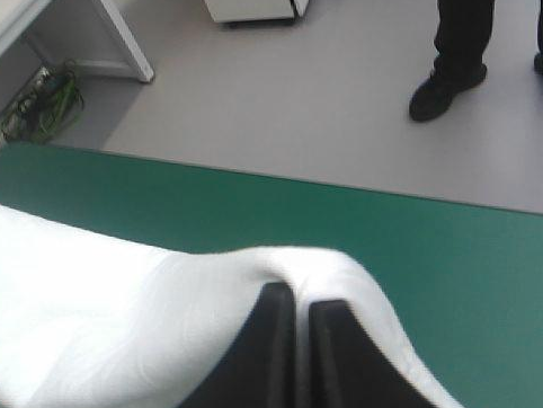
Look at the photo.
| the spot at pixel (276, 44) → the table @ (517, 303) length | 184.8 centimeters. |
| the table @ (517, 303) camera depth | 51.3 centimeters. |
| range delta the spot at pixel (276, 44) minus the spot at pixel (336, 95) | 28.9 centimeters. |
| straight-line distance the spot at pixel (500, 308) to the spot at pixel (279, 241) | 24.2 centimeters. |
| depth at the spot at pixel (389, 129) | 172.9 centimeters. |
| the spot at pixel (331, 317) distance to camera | 10.0 centimeters. |
